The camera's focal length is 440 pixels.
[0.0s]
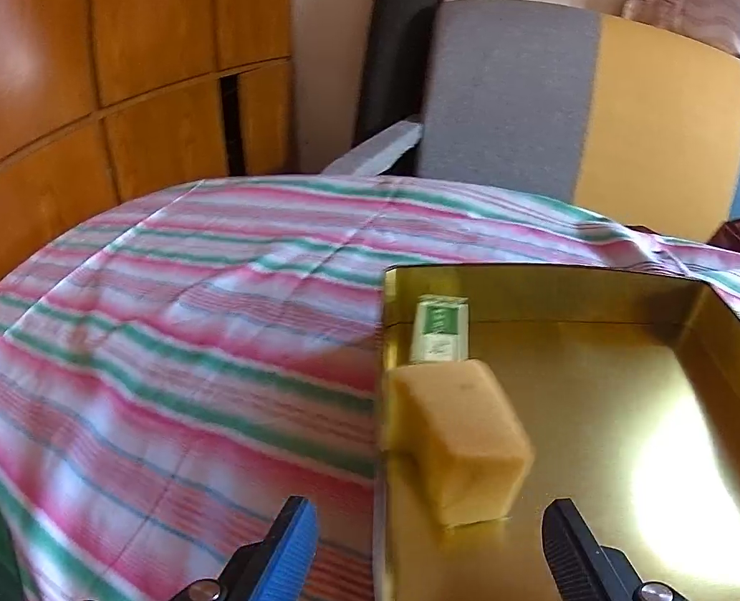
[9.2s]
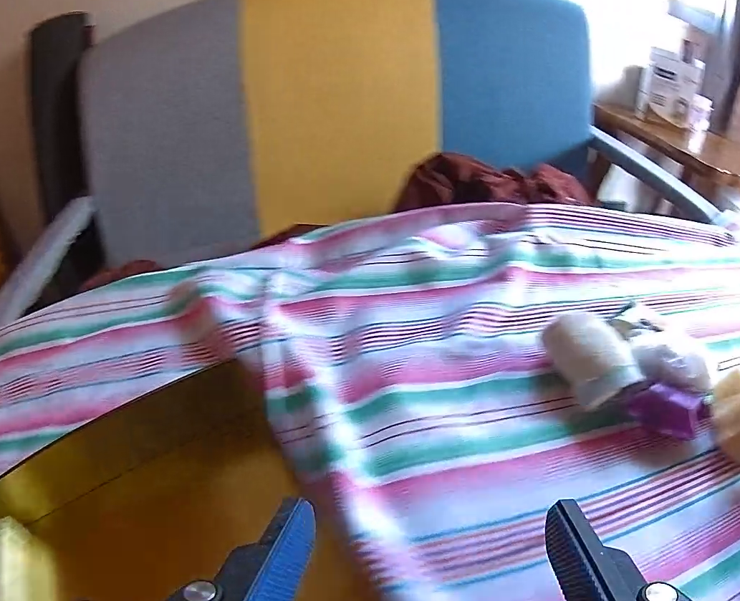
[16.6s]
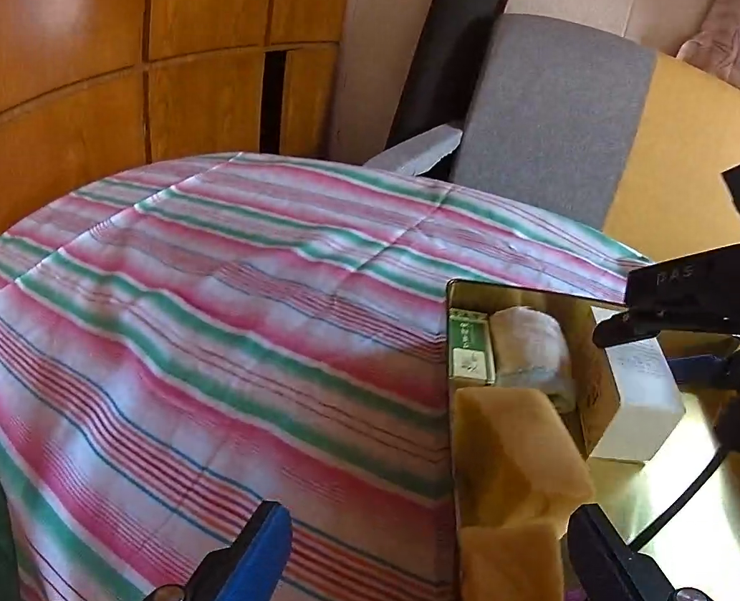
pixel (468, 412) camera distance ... 19.9 cm
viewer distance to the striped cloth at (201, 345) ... 30.2 cm
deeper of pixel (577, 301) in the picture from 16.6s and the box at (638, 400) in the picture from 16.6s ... Pixel (577, 301) in the picture from 16.6s
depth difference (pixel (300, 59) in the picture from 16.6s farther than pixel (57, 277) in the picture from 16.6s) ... 70.3 cm
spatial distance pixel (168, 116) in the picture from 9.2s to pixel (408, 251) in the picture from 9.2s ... 68.2 cm
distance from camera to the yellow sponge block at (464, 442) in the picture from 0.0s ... 17.5 cm
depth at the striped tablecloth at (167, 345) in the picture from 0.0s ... 33.7 cm
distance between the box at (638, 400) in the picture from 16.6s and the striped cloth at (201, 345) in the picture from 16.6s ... 28.8 cm
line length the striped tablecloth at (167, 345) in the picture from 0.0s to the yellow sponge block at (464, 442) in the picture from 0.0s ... 26.5 cm
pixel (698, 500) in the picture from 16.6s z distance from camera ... 20.9 cm
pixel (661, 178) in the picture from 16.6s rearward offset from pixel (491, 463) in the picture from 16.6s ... 63.4 cm
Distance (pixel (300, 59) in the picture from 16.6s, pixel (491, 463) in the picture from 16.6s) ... 118.8 cm
